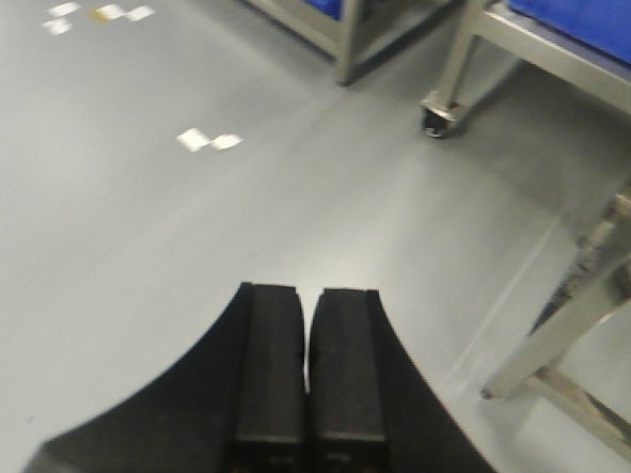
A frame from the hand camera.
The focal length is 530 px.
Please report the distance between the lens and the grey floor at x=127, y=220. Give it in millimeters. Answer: about 1178 mm
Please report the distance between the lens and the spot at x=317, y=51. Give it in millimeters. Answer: about 1561 mm
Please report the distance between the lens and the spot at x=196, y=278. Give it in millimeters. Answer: about 1119 mm
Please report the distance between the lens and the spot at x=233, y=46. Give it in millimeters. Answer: about 1549 mm
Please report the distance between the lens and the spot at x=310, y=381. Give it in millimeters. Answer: about 105 mm
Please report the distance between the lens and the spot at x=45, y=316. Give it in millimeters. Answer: about 1045 mm
